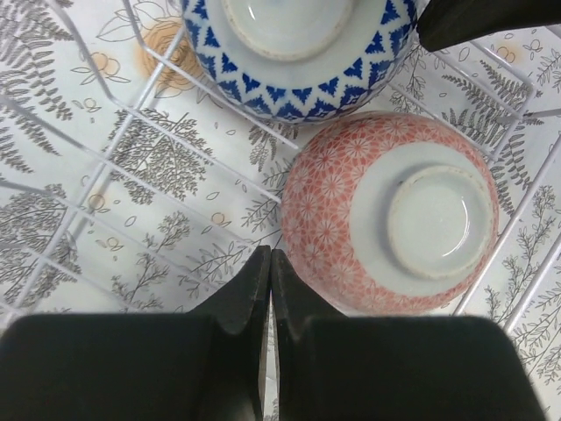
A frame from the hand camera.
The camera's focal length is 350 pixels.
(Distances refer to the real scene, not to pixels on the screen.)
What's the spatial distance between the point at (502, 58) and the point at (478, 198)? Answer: 14.0 centimetres
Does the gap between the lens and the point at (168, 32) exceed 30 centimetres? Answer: nope
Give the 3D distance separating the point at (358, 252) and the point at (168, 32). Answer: 16.6 centimetres
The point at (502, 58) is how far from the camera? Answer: 22.3 centimetres
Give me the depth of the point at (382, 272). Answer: 14.9 centimetres
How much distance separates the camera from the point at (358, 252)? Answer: 14.9 centimetres
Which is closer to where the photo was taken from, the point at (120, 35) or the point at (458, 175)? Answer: the point at (458, 175)
